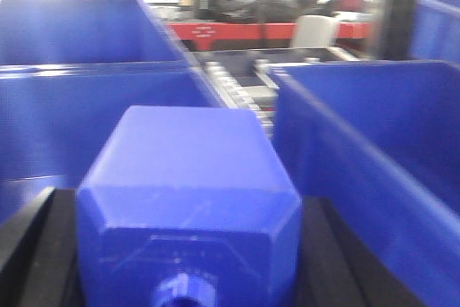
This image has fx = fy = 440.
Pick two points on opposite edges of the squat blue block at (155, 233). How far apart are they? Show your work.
Actual size ≈ 4.3 cm
Opposite edges: (77, 233), (297, 233)
Size in pixels = 297 − 77 = 220 px
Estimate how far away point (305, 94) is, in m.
0.582
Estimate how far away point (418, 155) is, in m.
0.803
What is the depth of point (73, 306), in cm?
8.6
